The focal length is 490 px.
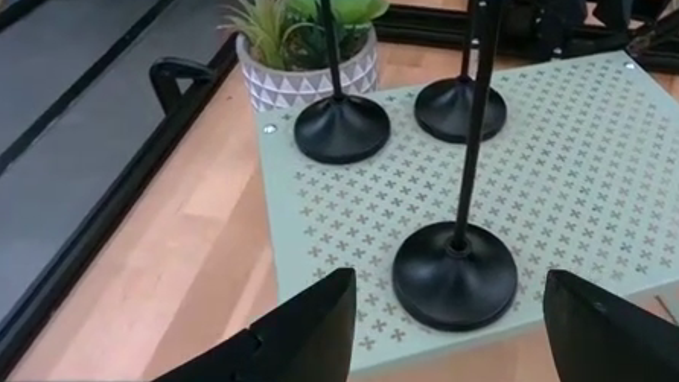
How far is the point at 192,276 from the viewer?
17.77 inches

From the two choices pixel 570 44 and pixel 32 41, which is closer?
pixel 570 44

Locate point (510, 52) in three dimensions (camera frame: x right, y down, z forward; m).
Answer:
(0.228, -0.184, 0.636)

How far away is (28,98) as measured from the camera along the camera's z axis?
83.89 inches

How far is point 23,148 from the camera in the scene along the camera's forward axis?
1.918 m

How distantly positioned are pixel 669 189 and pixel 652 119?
74 mm

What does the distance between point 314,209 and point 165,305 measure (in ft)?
0.648

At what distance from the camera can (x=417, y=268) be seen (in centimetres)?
25.7

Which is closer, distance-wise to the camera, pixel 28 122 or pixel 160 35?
pixel 28 122

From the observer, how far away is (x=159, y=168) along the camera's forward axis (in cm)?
54.8

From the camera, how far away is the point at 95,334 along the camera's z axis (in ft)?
1.381

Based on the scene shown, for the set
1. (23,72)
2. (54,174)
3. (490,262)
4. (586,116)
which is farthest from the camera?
(23,72)

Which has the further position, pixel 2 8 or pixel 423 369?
pixel 2 8

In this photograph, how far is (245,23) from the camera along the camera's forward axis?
1.430 feet

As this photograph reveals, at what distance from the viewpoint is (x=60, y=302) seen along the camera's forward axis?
44.2 cm

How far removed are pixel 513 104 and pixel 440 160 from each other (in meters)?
0.086

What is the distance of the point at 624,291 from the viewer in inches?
9.90

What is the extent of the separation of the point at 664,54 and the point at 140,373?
2.271ft

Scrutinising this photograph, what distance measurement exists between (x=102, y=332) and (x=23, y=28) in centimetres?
260.4

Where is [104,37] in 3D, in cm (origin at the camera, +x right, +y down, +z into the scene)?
(-106.2, -70.2, 241.9)

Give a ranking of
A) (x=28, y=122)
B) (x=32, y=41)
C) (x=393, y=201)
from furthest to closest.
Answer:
(x=32, y=41) > (x=28, y=122) > (x=393, y=201)

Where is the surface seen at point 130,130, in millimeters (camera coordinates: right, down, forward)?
(-765, -224, 1943)

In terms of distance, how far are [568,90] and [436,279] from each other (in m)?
0.222
